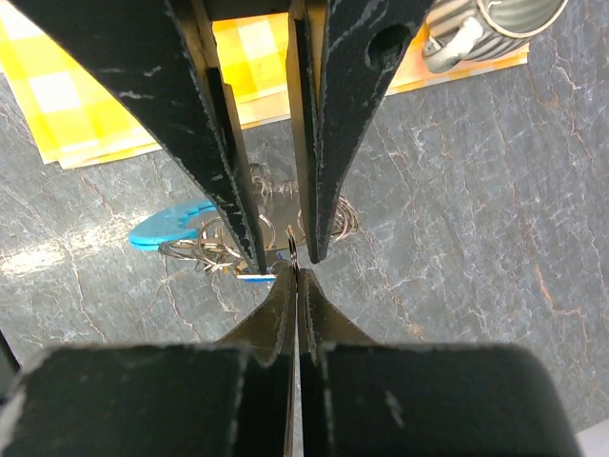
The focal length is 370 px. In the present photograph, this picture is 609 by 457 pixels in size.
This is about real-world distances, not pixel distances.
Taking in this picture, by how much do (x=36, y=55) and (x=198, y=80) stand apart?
0.279 metres

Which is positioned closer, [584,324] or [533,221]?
[533,221]

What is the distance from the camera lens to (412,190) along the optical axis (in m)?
0.372

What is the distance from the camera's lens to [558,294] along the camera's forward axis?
1.503 feet

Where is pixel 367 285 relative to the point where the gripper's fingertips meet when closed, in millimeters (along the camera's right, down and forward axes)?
(69, 37, 235)

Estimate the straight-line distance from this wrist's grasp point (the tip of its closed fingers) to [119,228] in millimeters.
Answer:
223

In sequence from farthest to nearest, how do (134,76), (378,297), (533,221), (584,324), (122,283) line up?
1. (584,324)
2. (533,221)
3. (378,297)
4. (122,283)
5. (134,76)

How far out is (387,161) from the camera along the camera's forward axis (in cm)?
35.7

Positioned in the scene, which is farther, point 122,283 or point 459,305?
point 459,305

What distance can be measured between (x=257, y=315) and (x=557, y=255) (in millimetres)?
468

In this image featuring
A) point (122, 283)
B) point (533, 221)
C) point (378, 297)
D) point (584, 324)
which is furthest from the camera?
point (584, 324)

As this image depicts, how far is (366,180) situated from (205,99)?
30.0 cm

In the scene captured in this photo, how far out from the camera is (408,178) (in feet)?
1.204

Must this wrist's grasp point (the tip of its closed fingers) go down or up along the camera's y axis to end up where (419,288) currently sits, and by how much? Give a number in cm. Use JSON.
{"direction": "down", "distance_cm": 4.4}

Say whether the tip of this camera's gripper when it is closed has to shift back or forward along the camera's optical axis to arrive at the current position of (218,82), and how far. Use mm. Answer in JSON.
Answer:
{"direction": "back", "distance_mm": 69}

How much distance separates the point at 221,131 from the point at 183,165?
1.1cm

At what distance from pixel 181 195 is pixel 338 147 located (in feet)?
0.845

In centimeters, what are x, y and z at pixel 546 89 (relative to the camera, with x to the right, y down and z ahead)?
(25.4, -14.6, 38.4)

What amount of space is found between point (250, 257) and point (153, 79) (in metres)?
0.068

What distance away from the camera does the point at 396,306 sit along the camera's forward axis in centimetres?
40.0

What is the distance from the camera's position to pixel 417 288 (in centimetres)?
40.1

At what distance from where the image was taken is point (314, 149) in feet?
0.282

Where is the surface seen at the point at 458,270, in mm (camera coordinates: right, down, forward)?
(172, 46, 410)

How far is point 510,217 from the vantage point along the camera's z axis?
411 mm

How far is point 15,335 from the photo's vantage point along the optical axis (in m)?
0.310

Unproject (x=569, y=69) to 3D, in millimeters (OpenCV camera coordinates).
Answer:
(279, -167, 385)

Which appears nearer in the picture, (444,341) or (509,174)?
(509,174)
